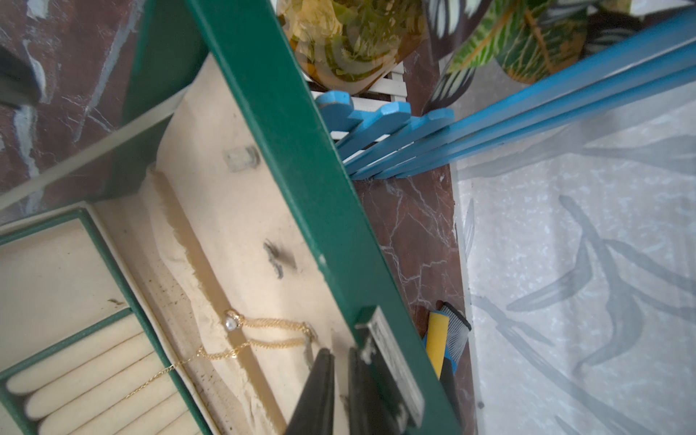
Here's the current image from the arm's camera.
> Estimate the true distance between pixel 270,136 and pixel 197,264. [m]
Straight line: 0.117m.
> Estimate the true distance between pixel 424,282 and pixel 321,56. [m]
Straight line: 0.301m.
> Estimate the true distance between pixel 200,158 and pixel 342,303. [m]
Straight line: 0.093m.
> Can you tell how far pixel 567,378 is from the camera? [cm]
Maybe 32.2cm.
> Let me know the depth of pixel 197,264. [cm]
14.8cm or so.
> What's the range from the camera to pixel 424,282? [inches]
Roughly 14.1in from the viewpoint.
